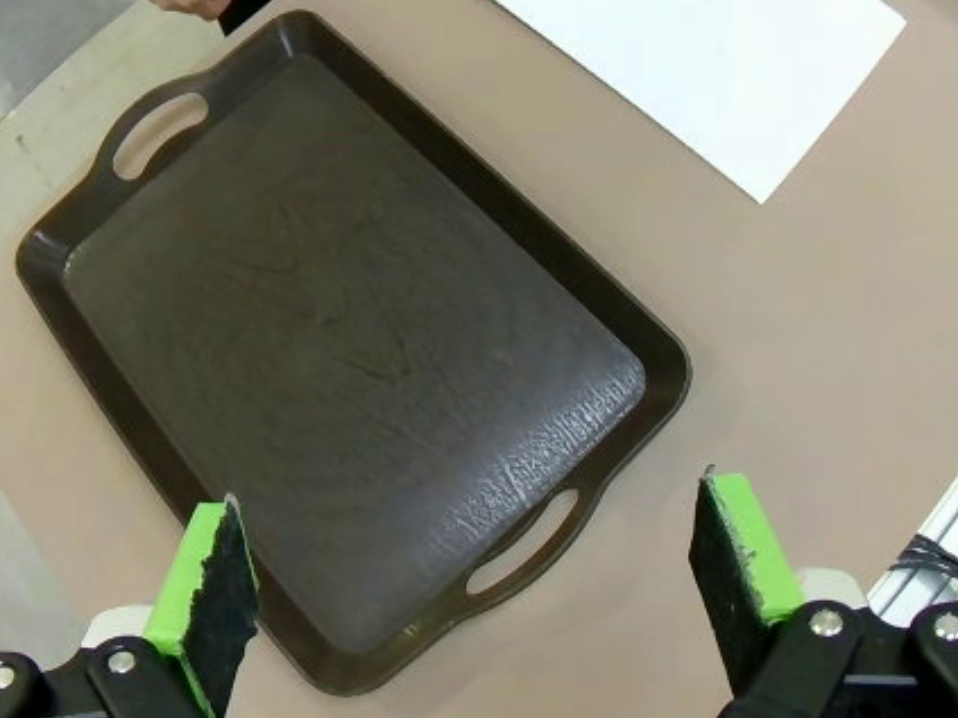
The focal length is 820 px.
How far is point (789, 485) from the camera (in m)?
0.45
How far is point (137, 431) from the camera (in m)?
0.50
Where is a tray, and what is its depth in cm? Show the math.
Location: (322, 320)
Edges: (176, 511), (494, 172)
Span in pixels = √((494 - 176)² + (511 - 172)²) = 465 px
True span ≈ 29.1 cm
Distance = focal length · true span / span in pixels = 820 · 29.1 / 465 = 51.3 cm
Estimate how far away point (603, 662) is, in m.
0.42
